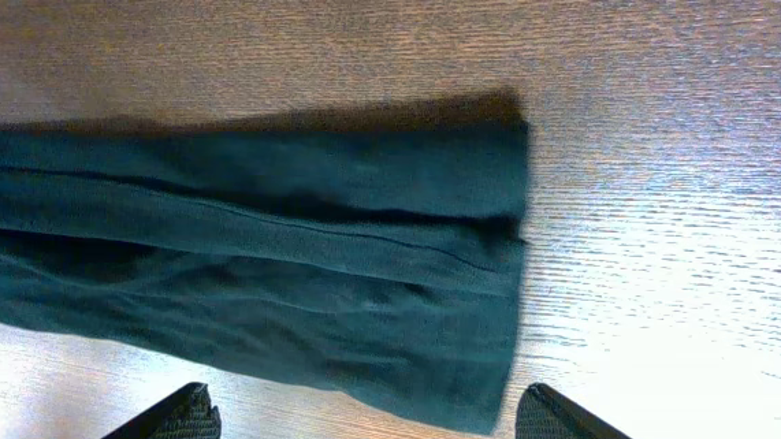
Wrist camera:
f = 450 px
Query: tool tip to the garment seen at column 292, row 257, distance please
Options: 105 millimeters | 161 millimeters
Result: 105 millimeters
